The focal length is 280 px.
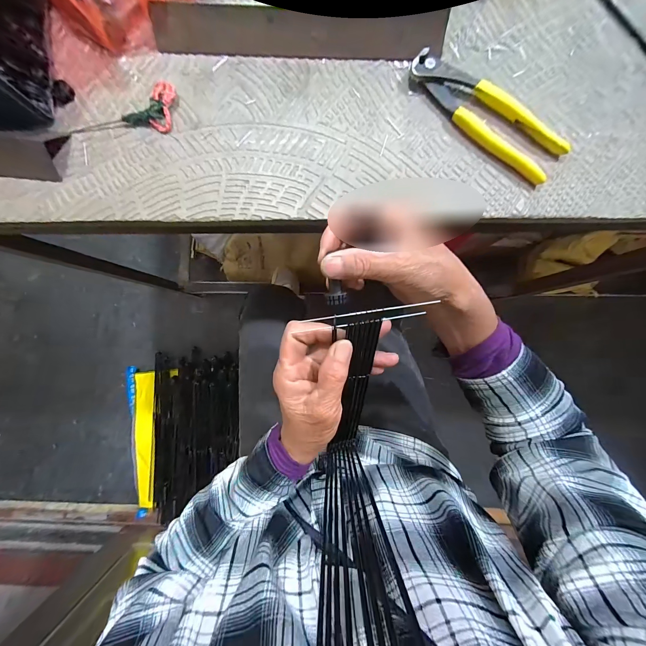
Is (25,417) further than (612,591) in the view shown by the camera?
Yes

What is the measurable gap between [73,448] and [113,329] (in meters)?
0.514

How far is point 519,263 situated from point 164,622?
117.2 cm

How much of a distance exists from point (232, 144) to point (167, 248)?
2.994 ft

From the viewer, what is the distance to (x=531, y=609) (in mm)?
163

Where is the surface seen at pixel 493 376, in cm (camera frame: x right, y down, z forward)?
(15.1, 4.8, 25.0)

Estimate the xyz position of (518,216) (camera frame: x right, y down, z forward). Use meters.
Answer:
(0.190, -0.103, 0.274)

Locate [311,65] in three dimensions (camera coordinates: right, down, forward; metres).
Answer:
(-0.012, -0.262, 0.287)

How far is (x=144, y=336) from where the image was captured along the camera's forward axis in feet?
3.632

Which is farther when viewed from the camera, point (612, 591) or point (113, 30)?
point (113, 30)

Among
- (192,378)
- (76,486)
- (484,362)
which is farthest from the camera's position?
(76,486)

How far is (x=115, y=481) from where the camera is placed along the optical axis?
1102 millimetres

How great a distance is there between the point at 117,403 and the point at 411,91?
1338 millimetres

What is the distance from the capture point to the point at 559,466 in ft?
0.769

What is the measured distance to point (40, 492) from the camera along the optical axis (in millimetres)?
1131

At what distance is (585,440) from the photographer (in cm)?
25.2

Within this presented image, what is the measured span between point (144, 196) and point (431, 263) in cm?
28.2

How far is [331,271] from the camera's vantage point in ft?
0.626

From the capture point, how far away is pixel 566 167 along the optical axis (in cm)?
27.5

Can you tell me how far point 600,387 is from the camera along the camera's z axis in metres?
1.158

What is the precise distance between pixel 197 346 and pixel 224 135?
93.2cm

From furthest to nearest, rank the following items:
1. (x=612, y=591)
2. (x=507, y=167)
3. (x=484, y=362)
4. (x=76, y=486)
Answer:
(x=76, y=486) > (x=507, y=167) > (x=484, y=362) > (x=612, y=591)

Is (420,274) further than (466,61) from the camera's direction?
No
